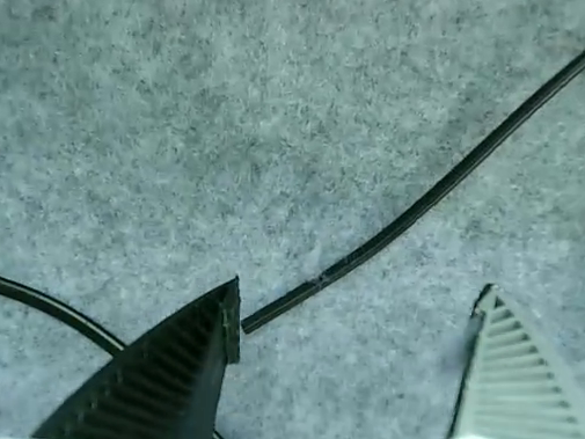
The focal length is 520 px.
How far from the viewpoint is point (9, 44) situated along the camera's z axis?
14.6 centimetres

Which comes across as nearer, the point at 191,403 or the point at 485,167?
the point at 191,403

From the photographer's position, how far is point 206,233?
0.500 feet

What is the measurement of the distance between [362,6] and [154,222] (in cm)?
8.4

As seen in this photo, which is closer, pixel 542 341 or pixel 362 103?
pixel 542 341

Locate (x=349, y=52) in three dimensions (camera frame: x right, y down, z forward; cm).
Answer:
(1.6, -4.6, 14.7)

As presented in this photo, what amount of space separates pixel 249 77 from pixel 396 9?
1.73 inches

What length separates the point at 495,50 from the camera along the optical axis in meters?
0.15

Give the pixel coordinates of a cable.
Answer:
(440, 183)

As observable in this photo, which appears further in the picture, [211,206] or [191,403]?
[211,206]

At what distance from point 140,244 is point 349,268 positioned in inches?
2.42

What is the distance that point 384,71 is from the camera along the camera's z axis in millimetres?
148

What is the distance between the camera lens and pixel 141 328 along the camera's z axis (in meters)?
0.16

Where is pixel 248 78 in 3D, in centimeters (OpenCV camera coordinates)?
(-1.2, -4.0, 14.7)

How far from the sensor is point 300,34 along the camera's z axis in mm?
146

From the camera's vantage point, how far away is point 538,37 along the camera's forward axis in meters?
0.15

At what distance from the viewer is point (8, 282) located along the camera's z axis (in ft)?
0.50

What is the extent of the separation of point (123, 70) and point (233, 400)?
102mm
